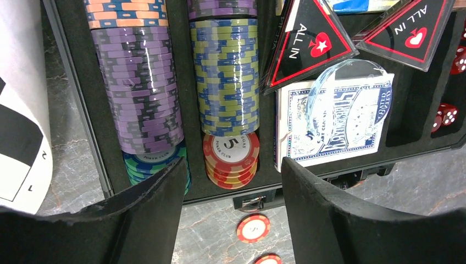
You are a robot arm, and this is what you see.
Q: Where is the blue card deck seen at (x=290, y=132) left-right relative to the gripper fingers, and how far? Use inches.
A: 1.6 to the right
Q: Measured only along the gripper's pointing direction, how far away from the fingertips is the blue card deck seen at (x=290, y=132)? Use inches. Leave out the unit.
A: 1.0
